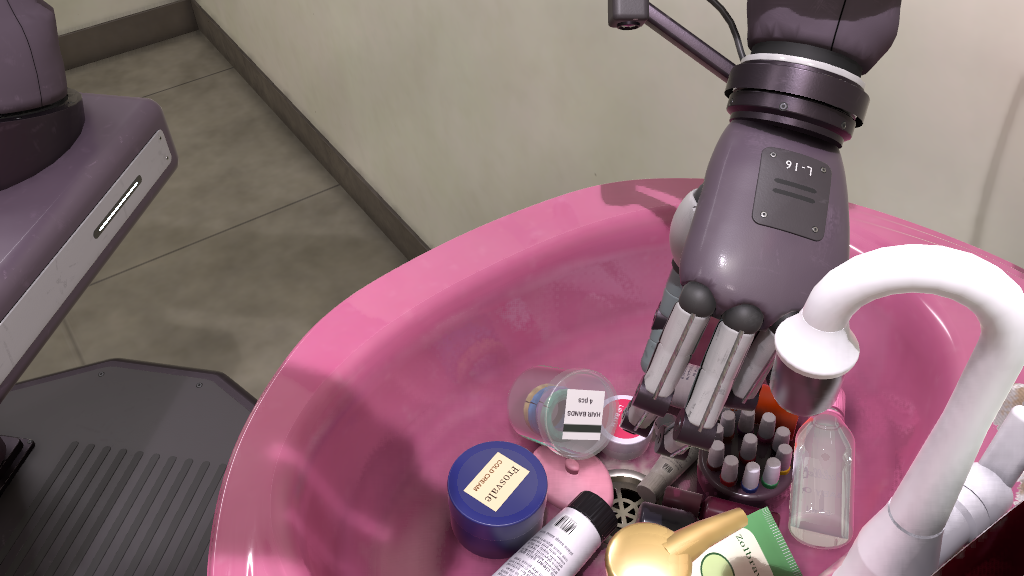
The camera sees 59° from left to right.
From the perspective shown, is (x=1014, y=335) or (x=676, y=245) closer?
(x=1014, y=335)

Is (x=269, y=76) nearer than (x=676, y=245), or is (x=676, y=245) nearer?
(x=676, y=245)

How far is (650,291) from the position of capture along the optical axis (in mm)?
628

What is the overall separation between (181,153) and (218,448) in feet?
3.589

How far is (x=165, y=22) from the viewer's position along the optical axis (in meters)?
2.364

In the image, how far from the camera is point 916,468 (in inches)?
12.71

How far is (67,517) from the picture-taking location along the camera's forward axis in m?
1.050

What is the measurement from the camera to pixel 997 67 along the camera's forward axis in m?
0.581

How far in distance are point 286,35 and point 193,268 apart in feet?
1.655

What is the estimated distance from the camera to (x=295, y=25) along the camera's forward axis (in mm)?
1748

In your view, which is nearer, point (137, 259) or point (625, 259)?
point (625, 259)

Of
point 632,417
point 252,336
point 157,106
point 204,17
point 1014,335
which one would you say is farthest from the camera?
point 204,17

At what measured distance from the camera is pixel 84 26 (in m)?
2.262

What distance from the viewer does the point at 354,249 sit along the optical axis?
5.795 feet

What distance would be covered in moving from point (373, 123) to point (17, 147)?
36.37 inches

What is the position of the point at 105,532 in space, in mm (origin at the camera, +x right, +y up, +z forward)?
(-466, -280, 1036)

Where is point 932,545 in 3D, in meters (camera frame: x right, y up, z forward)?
(0.158, -0.097, 0.340)

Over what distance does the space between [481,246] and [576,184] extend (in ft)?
1.778

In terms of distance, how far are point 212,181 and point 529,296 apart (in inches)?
59.89

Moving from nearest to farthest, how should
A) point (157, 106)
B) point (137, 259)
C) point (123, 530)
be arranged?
point (157, 106), point (123, 530), point (137, 259)

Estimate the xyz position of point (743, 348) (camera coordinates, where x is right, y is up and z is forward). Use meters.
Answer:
(0.103, -0.027, 0.400)

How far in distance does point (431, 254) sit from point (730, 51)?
1.208 feet

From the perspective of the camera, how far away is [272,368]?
1.549 metres
